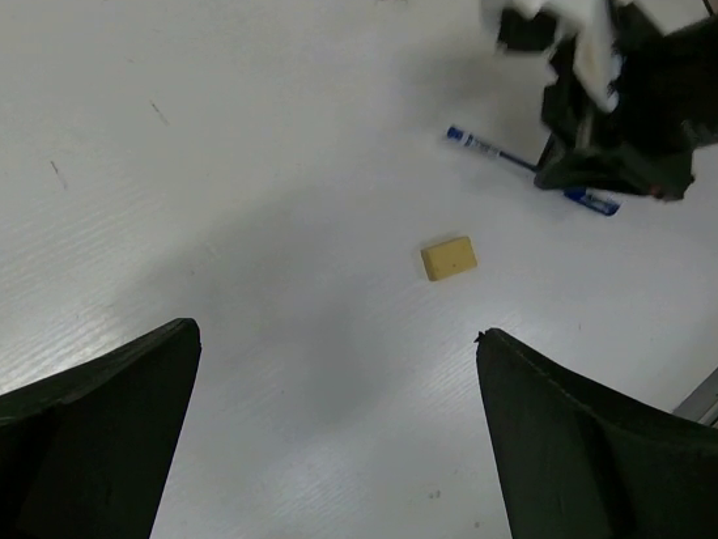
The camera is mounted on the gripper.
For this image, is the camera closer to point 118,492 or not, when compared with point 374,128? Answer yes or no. Yes.
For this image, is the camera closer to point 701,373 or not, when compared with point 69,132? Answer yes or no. No.
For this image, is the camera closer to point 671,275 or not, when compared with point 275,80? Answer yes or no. No.
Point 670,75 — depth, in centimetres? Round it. Approx. 22 centimetres.
